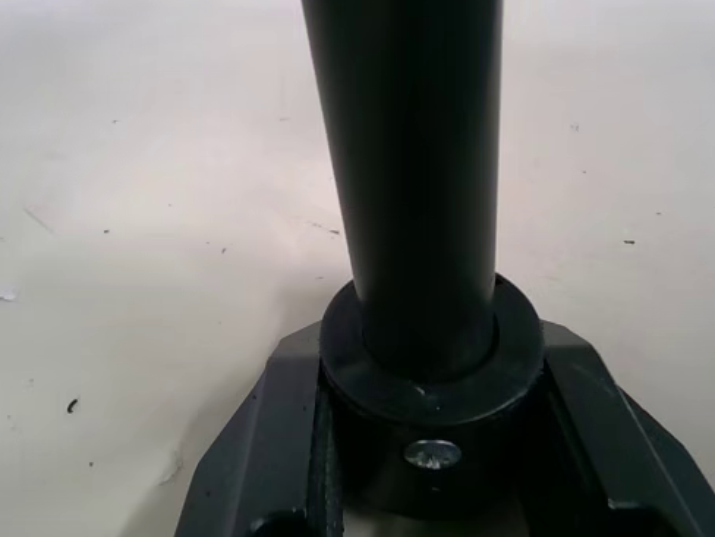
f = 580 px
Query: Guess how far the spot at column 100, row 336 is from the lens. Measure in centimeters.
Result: approx. 10.7 cm
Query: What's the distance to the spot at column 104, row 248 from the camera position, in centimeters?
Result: approx. 12.2 cm
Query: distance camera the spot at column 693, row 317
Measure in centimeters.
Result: approx. 10.4 cm
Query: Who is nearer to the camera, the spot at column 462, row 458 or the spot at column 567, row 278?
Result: the spot at column 462, row 458
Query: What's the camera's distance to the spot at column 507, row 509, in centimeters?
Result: approx. 8.4 cm
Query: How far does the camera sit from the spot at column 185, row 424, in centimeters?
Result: approx. 9.4 cm
